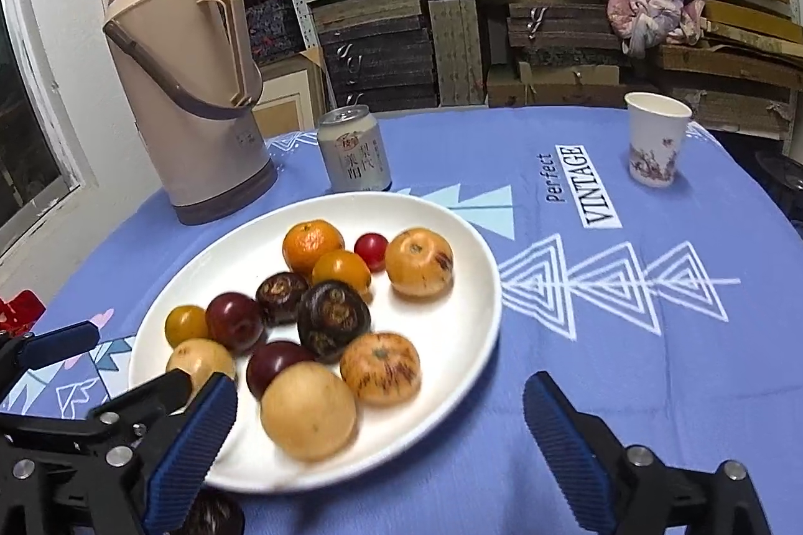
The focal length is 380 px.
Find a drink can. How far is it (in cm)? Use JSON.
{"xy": [355, 150], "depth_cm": 35.8}
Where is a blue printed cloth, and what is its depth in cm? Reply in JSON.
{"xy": [665, 381], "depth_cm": 16.6}
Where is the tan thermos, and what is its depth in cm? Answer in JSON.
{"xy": [191, 113], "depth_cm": 36.8}
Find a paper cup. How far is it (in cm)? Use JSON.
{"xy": [655, 139], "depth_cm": 27.5}
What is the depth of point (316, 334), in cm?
21.4
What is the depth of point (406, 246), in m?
0.241
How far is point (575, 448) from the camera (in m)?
0.078
